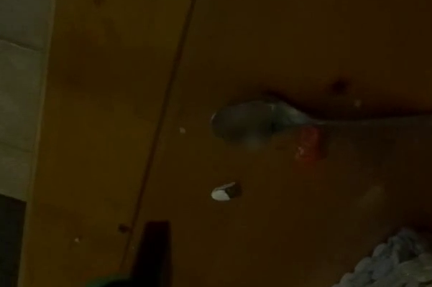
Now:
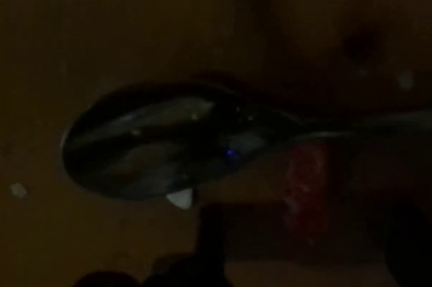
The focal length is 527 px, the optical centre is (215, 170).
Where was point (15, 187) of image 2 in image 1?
[181, 129]
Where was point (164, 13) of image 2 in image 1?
[259, 66]
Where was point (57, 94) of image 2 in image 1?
[208, 93]
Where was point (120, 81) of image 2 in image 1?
[236, 90]
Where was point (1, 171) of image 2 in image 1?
[178, 121]
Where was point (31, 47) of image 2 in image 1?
[202, 74]
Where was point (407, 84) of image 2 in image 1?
[358, 104]
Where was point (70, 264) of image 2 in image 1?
[199, 164]
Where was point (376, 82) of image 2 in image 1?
[344, 102]
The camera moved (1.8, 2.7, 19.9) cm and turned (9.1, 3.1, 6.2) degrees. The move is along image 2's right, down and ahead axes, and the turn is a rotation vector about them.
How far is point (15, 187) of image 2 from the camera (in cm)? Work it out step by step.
Match in image 1: (181, 129)
Lens distortion: small
Without the rotation = (181, 129) rotated by (-9.1, -3.1, -6.2) degrees = (152, 218)
Disparity in x = 152 - 15 = 137 px
Pixels from centre = 152 - 215 = -63 px
Depth = (focal length · move right - pixels from centre · move ahead) / disparity = (527 · 1.8 - (-63) · 19.9) / 137 = (948.6 - (-1253.7)) / 137 = 2202.3 / 137 = 16.1 cm
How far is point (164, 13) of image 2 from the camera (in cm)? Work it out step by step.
Match in image 1: (259, 66)
Lens distortion: small
Without the rotation = (259, 66) rotated by (-9.1, -3.1, -6.2) degrees = (223, 149)
Disparity in y = 149 - 13 = 136 px
Pixels from centre = 149 - 170 = -21 px
Depth = (focal length · move down - pixels from centre · move ahead) / disparity = (527 · 2.7 - (-21) · 19.9) / 136 = (1422.9 - (-417.9)) / 136 = 1840.8 / 136 = 13.5 cm
